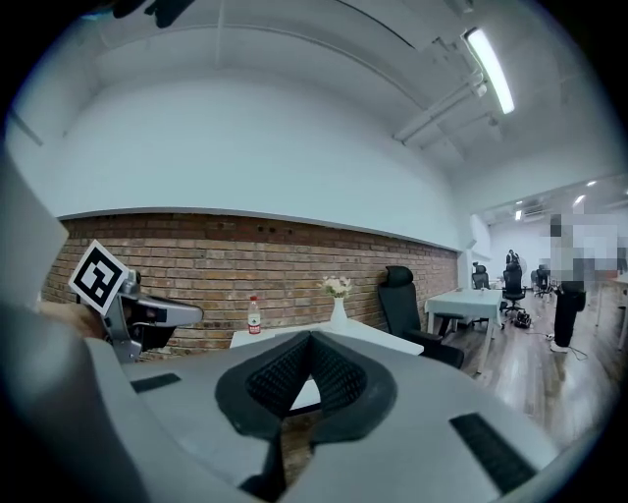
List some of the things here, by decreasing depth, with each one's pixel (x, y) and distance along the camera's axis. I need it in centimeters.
black office chair: [397, 295], 109.1 cm
flower bouquet: [339, 289], 80.7 cm
white flower vase: [339, 317], 79.8 cm
plastic bottle: [254, 314], 67.2 cm
white desk: [409, 347], 53.0 cm

